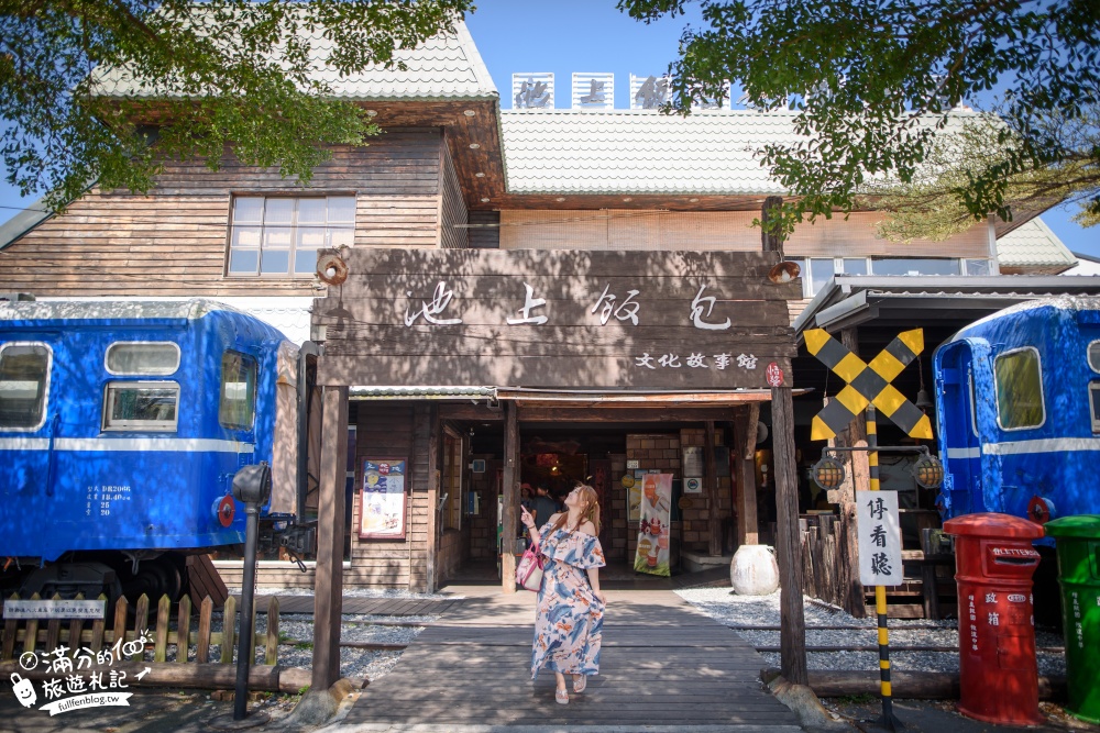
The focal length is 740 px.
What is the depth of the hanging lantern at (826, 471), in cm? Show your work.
Endpoints: (827, 453), (827, 490)
True size ≈ 31.1 cm
Size in the image = 490 - 453 = 37 px
Depth = focal length · true size / size in the image = 740 · 31.1 / 37 = 622.0 cm
